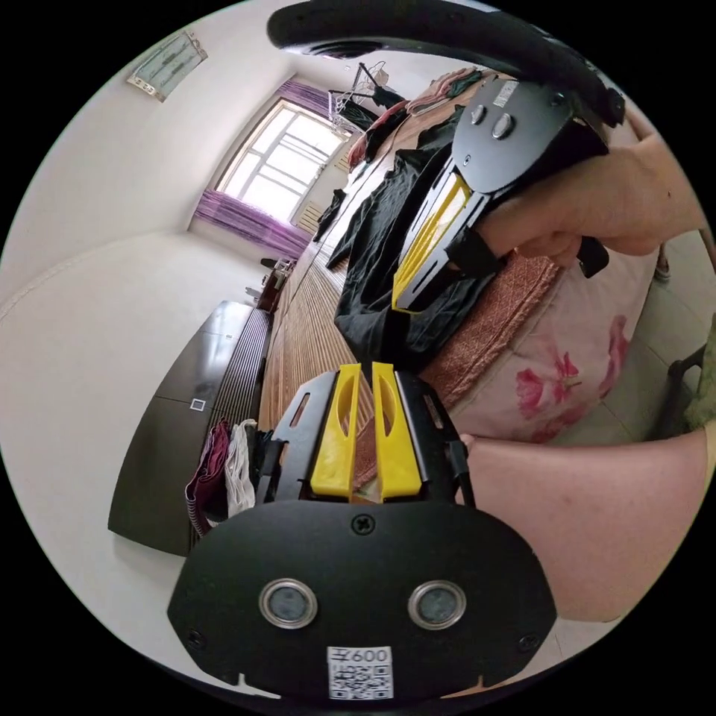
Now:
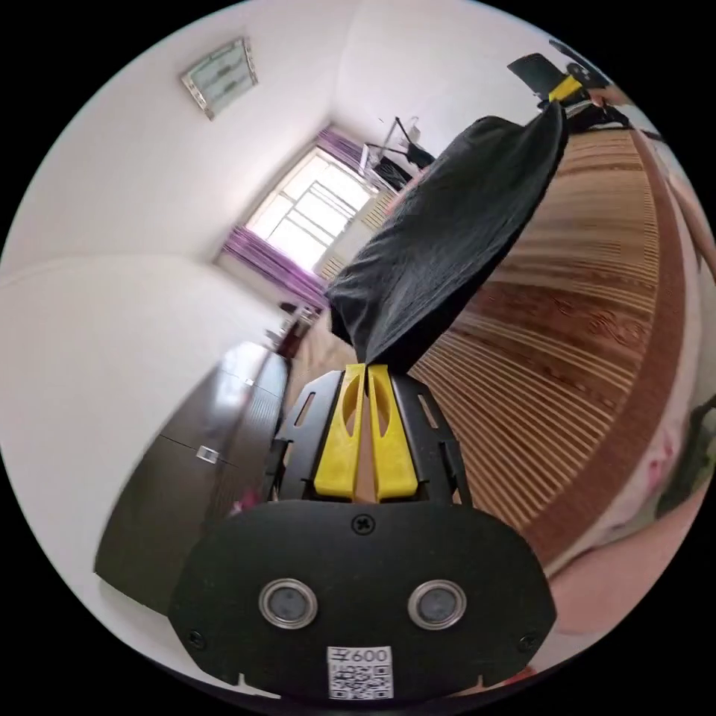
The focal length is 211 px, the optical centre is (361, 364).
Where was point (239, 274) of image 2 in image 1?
[214, 237]
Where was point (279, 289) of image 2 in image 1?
[257, 245]
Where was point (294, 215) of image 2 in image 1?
[266, 169]
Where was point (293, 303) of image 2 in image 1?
[272, 258]
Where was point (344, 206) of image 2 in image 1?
[316, 154]
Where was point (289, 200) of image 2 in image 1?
[258, 156]
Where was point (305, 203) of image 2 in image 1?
[276, 157]
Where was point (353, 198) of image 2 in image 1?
[325, 143]
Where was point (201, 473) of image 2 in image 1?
[194, 425]
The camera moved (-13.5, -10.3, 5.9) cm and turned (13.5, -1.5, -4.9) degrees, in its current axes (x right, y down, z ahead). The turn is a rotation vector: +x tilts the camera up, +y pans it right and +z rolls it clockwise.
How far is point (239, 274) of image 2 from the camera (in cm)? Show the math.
Same point in image 1: (214, 237)
Lens distortion: too large to triangulate
Estimated depth ~ 446.6 cm
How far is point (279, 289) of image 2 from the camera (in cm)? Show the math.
Same point in image 1: (257, 245)
Lens distortion: too large to triangulate
Estimated depth ~ 484.1 cm
